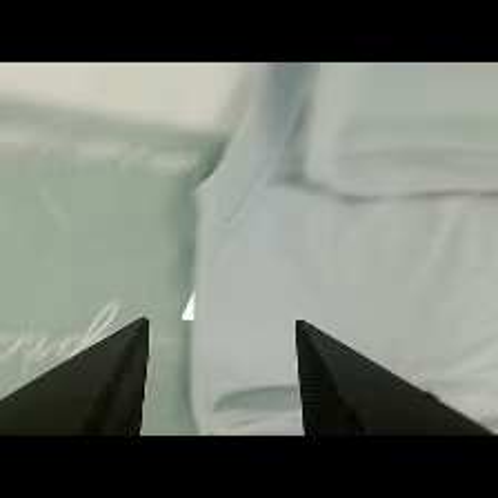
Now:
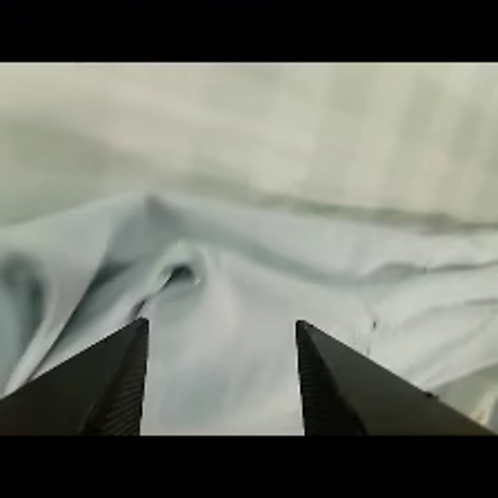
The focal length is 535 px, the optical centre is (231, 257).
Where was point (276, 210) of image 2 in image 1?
out of view
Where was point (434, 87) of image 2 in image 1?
out of view
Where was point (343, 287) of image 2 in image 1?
out of view
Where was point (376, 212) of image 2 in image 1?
out of view
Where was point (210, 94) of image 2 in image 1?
out of view
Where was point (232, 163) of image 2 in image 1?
out of view
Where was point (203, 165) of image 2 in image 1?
out of view
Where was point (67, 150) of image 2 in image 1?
out of view
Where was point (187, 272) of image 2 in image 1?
out of view
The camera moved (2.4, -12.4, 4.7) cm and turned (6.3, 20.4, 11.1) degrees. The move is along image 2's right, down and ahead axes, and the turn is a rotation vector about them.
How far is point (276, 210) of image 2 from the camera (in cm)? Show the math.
Match in image 1: out of view, so can't triangulate
Depth: about 28.1 cm
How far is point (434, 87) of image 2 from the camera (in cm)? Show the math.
Match in image 1: out of view, so can't triangulate
Depth: about 34.5 cm
